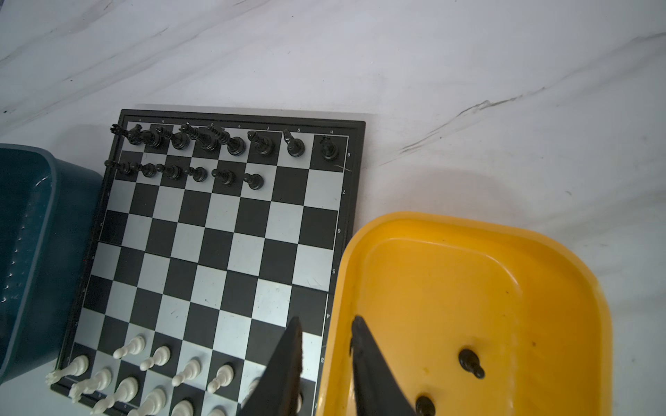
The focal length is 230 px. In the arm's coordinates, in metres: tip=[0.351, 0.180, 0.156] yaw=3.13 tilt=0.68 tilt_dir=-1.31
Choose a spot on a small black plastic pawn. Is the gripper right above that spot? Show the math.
Small black plastic pawn: at (225, 175)
Going straight down, the gripper lands at: (345, 291)
Offset right in the image ~ -0.127 m
Offset up in the image ~ 0.098 m
Image right, in the arm's axes = (cos(yaw), sin(yaw)) = (cos(3.13), sin(3.13)) = (-1.000, 0.012)
Image up, in the arm's axes = (-sin(yaw), cos(yaw)) = (-0.012, -1.000)
Move = offset right * image right + offset up * image up = -0.127 * (-1.000, 0.012) + 0.098 * (-0.012, -1.000) = (0.126, -0.100) m
Goal = tip + move = (0.351, 0.180) + (0.126, -0.100) = (0.477, 0.080) m
Length of the move = sqrt(0.126**2 + (-0.100)**2) = 0.161 m
Lined up (within 0.02 m)? 0.161 >= 0.02, so no
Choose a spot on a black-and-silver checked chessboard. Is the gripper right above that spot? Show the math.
Black-and-silver checked chessboard: at (211, 260)
Going straight down, the gripper lands at: (345, 291)
Offset right in the image ~ -0.146 m
Offset up in the image ~ 0.015 m
Image right, in the arm's axes = (cos(yaw), sin(yaw)) = (cos(3.13), sin(3.13)) = (-1.000, 0.012)
Image up, in the arm's axes = (-sin(yaw), cos(yaw)) = (-0.012, -1.000)
Move = offset right * image right + offset up * image up = -0.146 * (-1.000, 0.012) + 0.015 * (-0.012, -1.000) = (0.146, -0.017) m
Goal = tip + move = (0.351, 0.180) + (0.146, -0.017) = (0.497, 0.163) m
Length of the move = sqrt(0.146**2 + (-0.017)**2) = 0.147 m
Lined up (within 0.02 m)? 0.147 >= 0.02, so no
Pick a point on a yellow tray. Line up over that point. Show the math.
Yellow tray: at (449, 283)
Going straight down, the gripper lands at: (345, 291)
Offset right in the image ~ 0.088 m
Offset up in the image ~ -0.001 m
Image right, in the arm's axes = (cos(yaw), sin(yaw)) = (cos(3.13), sin(3.13)) = (-1.000, 0.012)
Image up, in the arm's axes = (-sin(yaw), cos(yaw)) = (-0.012, -1.000)
Move = offset right * image right + offset up * image up = 0.088 * (-1.000, 0.012) + (-0.001) * (-0.012, -1.000) = (-0.088, 0.002) m
Goal = tip + move = (0.351, 0.180) + (-0.088, 0.002) = (0.263, 0.182) m
Length of the move = sqrt((-0.088)**2 + 0.002**2) = 0.088 m
Already lined up (within 0.02 m)? 0.088 >= 0.02, so no
